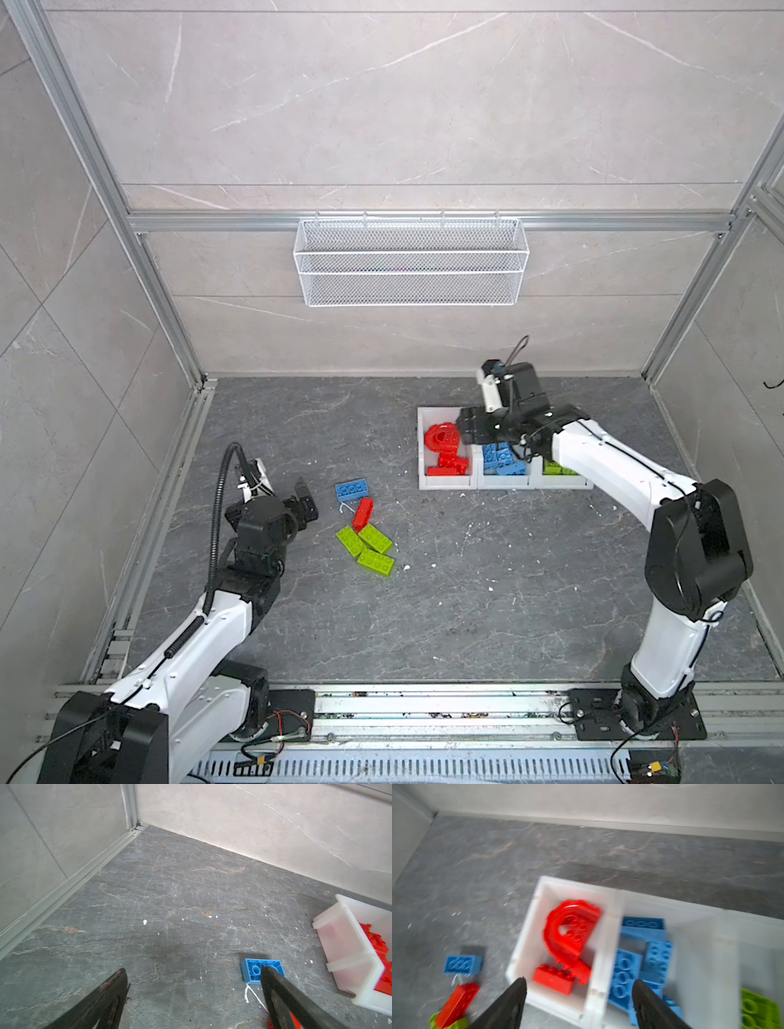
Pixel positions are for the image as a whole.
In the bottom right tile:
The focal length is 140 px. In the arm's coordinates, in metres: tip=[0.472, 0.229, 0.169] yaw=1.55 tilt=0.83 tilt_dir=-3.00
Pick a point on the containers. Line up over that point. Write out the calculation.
Containers: pixel (603, 953)
Where the gripper would land: (589, 974)
Offset right in the image ≈ 0.019 m
Offset up in the image ≈ 0.021 m
Image right, in the arm's axes = (cos(yaw), sin(yaw)) = (cos(1.55), sin(1.55)) = (0.021, 1.000)
Image up, in the arm's axes = (-sin(yaw), cos(yaw)) = (-1.000, 0.021)
Move = offset right × image right + offset up × image up = 0.019 × (0.021, 1.000) + 0.021 × (-1.000, 0.021) = (-0.021, 0.019) m
Target = tip + move = (0.472, 0.229) + (-0.021, 0.019) = (0.451, 0.248) m
Distance to move = √((-0.021)² + 0.019²) = 0.028 m
Lined up before moving (within 0.02 m)? 0.028 ≥ 0.02, so no
